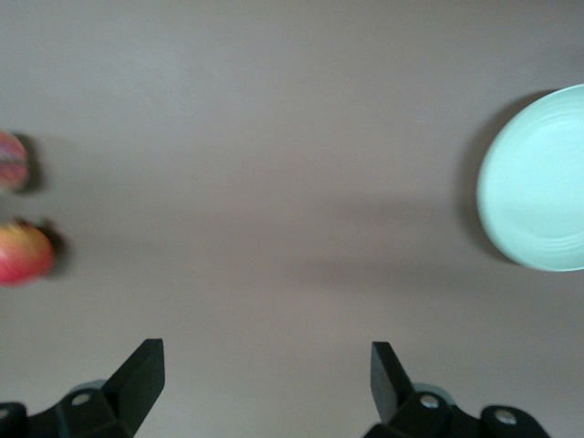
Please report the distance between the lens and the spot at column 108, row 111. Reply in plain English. From the lens, the spot at column 108, row 111 is about 443 millimeters away.
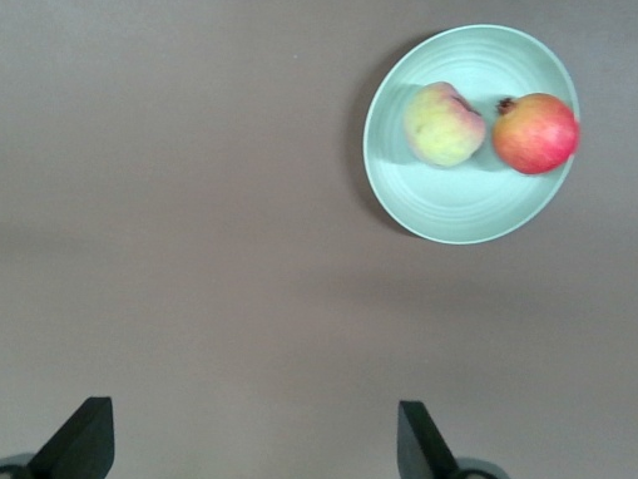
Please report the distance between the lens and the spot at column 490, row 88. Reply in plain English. From the lens, the spot at column 490, row 88 is about 521 millimeters away.
